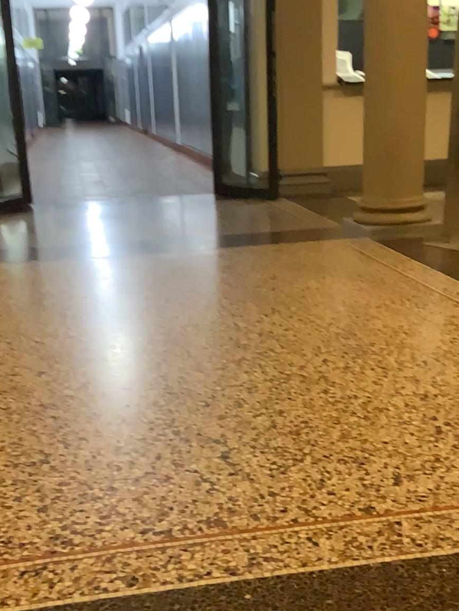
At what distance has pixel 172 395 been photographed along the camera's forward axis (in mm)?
2741

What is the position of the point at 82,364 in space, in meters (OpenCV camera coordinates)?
(-0.55, 0.22, 3.10)

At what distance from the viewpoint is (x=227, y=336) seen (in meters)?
3.37

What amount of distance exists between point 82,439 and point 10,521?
1.62 ft

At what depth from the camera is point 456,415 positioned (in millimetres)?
2479

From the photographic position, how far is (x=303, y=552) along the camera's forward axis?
5.80ft

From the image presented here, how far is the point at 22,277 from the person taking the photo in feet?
15.1

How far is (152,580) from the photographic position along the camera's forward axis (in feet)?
5.50

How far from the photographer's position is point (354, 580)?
1656 mm

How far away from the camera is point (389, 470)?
2133 mm

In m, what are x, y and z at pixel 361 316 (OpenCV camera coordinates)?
(0.57, 0.05, 3.59)

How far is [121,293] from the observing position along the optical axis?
4.16 m

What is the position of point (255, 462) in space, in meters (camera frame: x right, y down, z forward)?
(0.07, 0.42, 2.21)
